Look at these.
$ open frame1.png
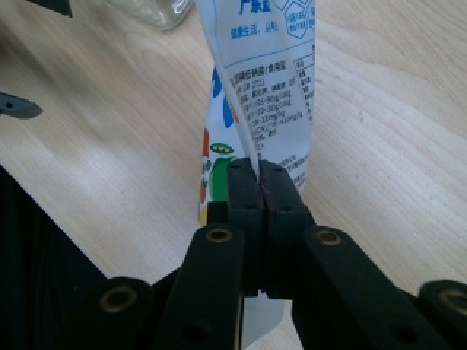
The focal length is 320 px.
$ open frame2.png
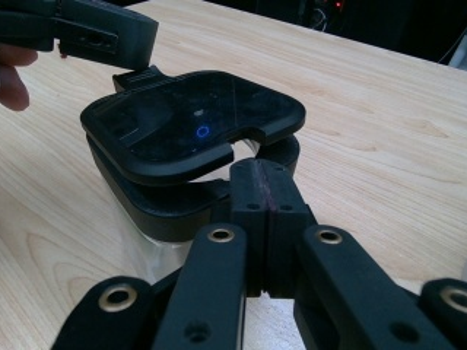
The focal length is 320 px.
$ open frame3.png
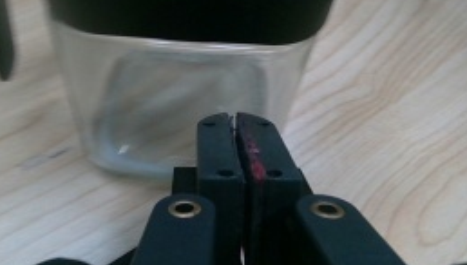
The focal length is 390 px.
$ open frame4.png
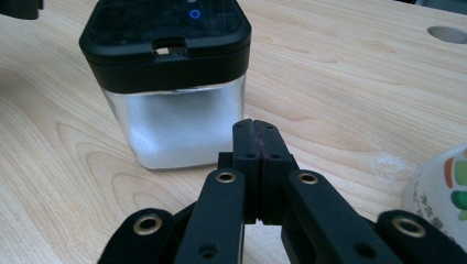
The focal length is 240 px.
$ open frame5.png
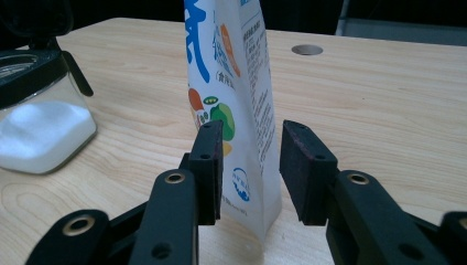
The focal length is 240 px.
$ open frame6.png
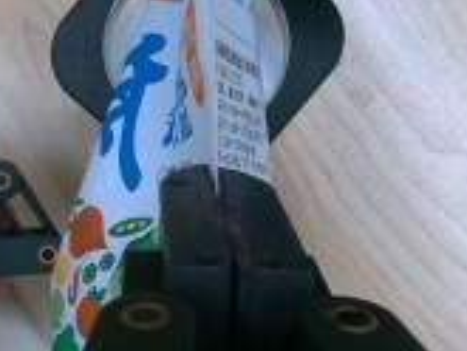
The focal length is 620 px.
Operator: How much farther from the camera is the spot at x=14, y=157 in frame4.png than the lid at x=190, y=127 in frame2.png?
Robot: 4.1 centimetres.
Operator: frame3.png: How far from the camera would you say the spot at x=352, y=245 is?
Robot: 6.7 centimetres.
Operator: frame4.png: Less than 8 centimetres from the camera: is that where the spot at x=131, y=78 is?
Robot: No.
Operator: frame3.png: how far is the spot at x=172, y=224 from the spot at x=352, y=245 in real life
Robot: 3.0 centimetres.
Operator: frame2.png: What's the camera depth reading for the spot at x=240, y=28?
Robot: 46.9 centimetres.
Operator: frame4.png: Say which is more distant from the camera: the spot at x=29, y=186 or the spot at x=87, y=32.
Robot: The spot at x=29, y=186.
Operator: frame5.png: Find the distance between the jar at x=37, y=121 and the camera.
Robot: 19.1 centimetres.
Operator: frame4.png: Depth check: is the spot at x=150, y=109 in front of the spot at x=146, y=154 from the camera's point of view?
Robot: Yes.
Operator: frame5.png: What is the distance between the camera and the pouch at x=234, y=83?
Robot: 9.4 centimetres.
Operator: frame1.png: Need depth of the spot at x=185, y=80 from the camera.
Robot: 23.8 centimetres.
